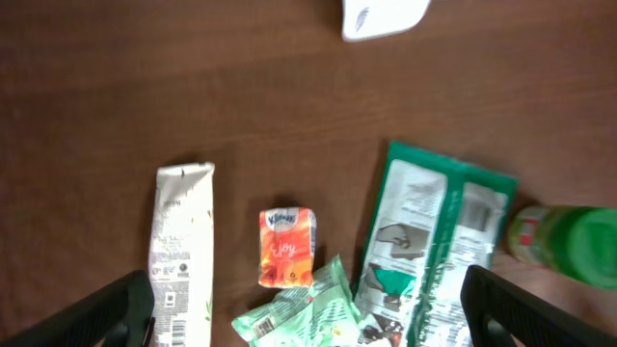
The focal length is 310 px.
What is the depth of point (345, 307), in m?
0.292
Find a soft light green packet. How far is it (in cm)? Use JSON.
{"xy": [309, 317], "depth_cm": 29.9}
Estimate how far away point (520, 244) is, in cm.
31.2
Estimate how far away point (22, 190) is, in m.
0.342
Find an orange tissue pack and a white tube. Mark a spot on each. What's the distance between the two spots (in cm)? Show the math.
Orange tissue pack: at (287, 225), depth ~ 31.1 cm
White tube: at (180, 258), depth ~ 30.5 cm
Difference in the image plane ~ 10.9 cm
Depth difference = 31.1 - 30.5 = 0.6 cm
Straight-line distance = sqrt(difference in the image plane**2 + depth difference**2) = sqrt(10.9**2 + 0.6**2) = 10.9 cm
